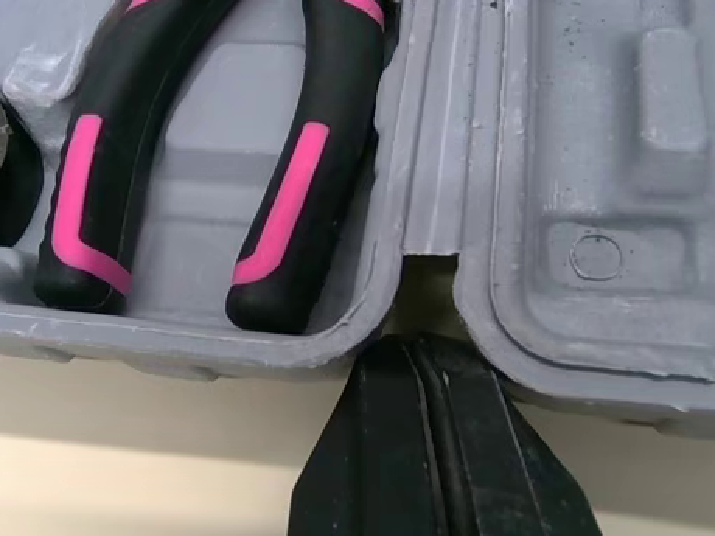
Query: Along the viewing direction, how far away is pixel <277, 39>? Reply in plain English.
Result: About 11.7 cm.
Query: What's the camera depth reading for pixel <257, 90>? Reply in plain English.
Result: Pixel <257, 90> sits about 11.0 cm away.
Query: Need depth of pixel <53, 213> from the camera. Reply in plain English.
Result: It's 9.5 cm away.
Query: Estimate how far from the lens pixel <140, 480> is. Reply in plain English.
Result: Somewhere near 9.1 cm.
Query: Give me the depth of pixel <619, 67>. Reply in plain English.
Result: The depth is 10.2 cm.
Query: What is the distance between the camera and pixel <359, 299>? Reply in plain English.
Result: It's roughly 8.1 cm from the lens.
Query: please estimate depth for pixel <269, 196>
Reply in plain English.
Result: About 8.9 cm from the camera.
